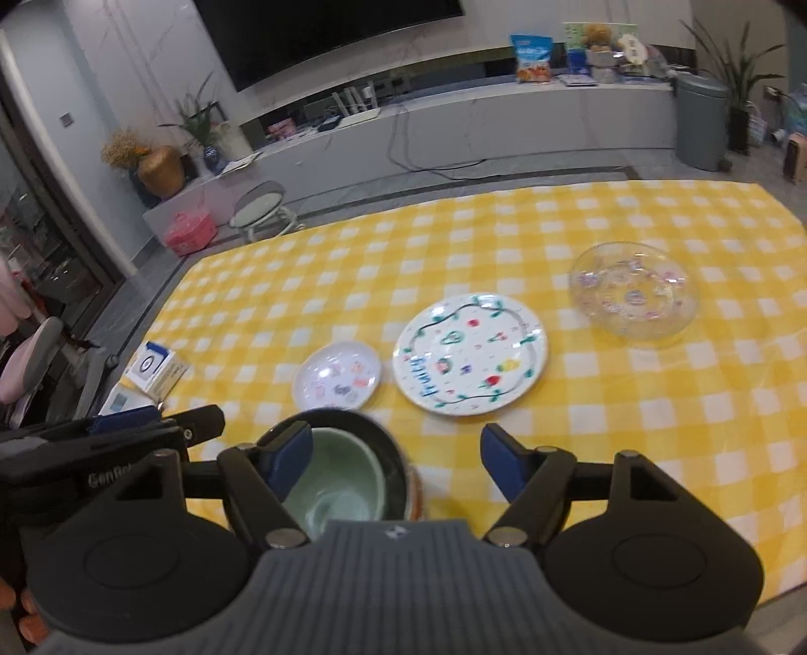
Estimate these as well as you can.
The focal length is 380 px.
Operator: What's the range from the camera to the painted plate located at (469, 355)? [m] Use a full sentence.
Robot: The camera is separated from the painted plate located at (469, 355) by 0.356 meters.
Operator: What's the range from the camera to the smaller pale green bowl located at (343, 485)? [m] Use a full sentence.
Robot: The camera is separated from the smaller pale green bowl located at (343, 485) by 0.243 meters.
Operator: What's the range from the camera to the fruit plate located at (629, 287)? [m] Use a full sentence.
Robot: The camera is separated from the fruit plate located at (629, 287) by 0.351 meters.
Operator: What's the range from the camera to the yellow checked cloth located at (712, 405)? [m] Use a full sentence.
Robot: The camera is separated from the yellow checked cloth located at (712, 405) by 0.239 meters.
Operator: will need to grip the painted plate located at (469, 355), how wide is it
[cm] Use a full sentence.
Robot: Edge to edge, the painted plate located at (469, 355) spans 14.9 centimeters.
